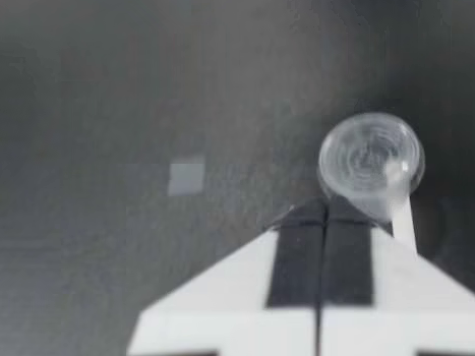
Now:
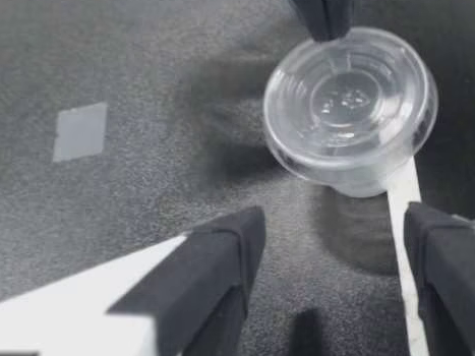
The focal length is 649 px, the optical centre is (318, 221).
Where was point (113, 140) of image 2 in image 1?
[209, 183]
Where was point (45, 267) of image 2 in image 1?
[164, 261]
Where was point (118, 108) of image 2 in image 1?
[212, 163]
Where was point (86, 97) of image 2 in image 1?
[190, 154]
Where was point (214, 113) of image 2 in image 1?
[278, 168]
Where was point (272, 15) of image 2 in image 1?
[318, 107]
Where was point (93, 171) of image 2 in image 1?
[195, 202]
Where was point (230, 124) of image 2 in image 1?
[289, 176]
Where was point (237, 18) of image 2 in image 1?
[294, 108]
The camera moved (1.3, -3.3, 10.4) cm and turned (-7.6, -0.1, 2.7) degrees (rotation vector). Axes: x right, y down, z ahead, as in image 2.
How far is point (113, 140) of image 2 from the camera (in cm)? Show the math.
Match in image 1: (209, 183)
Lens distortion: small
Corrected for the turn = (209, 183) rotated by (7.6, 0.1, -2.7) degrees = (205, 101)
Parallax in x = 205 - 113 = 92 px
Pixels from centre = 205 - 318 = -113 px
Depth = (focal length * move right - pixels from centre * move ahead) / parallax = (649 * 1.3 - (-113) * 10.4) / 92 = (843.7 - (-1175.2)) / 92 = 2018.9 / 92 = 21.9 cm
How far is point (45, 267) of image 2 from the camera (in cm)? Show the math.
Match in image 1: (164, 261)
Lens distortion: small
Corrected for the turn = (164, 261) rotated by (7.6, 0.1, -2.7) degrees = (165, 182)
Parallax in x = 165 - 45 = 120 px
Pixels from centre = 165 - 318 = -153 px
Depth = (focal length * move right - pixels from centre * move ahead) / parallax = (649 * 1.3 - (-153) * 10.4) / 120 = (843.7 - (-1591.2)) / 120 = 2434.9 / 120 = 20.3 cm
